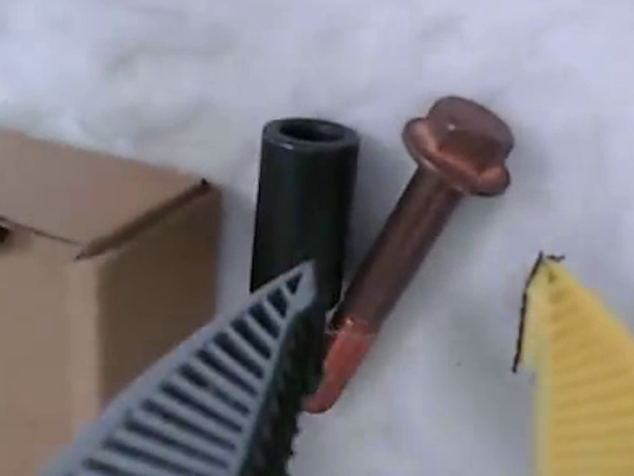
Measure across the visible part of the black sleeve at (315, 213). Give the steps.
True size ~ 2.0 cm
Edges: (256, 208), (349, 217)
Apparent size = sqrt((349 - 256)**2 + (217 - 208)**2) = 93 px
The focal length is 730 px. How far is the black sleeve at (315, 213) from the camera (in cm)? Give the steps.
Distance = focal length * true size / apparent size = 730 * 2.0 / 93 = 15.7 cm
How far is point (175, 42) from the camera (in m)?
0.153
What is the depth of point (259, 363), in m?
0.103
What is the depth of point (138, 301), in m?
0.147
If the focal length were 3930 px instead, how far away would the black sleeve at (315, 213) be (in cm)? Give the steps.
Distance = focal length * true size / apparent size = 3930 * 2.0 / 93 = 84.5 cm
